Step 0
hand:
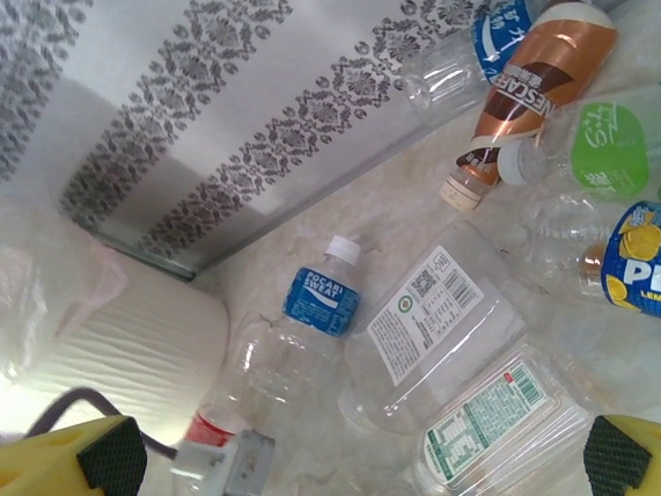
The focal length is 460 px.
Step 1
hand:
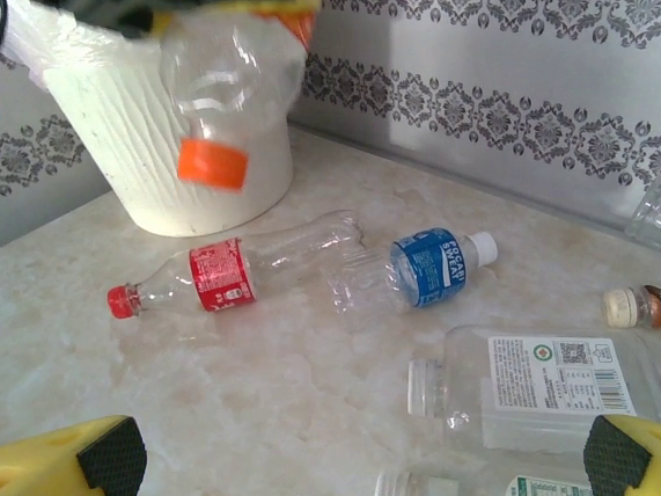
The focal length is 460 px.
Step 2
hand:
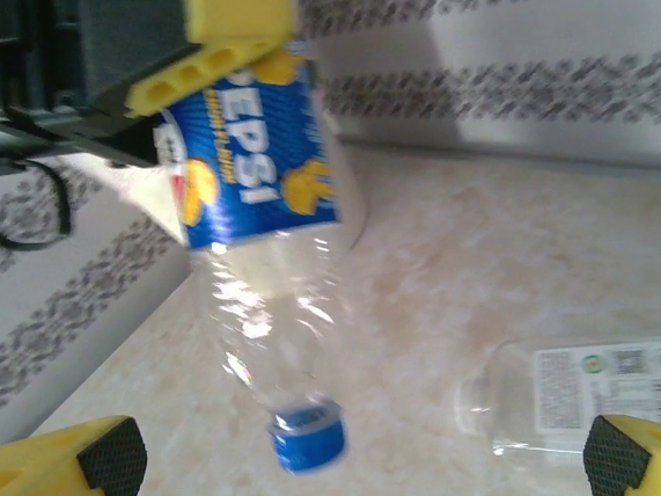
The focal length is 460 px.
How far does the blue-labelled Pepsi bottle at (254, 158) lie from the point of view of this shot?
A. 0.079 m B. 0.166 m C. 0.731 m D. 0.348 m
B. 0.166 m
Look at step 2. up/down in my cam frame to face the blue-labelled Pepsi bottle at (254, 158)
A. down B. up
B. up
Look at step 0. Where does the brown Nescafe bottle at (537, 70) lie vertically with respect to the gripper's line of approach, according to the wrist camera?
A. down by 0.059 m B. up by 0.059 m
B. up by 0.059 m
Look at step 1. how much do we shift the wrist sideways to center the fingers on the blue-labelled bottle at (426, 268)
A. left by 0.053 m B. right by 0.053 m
B. right by 0.053 m
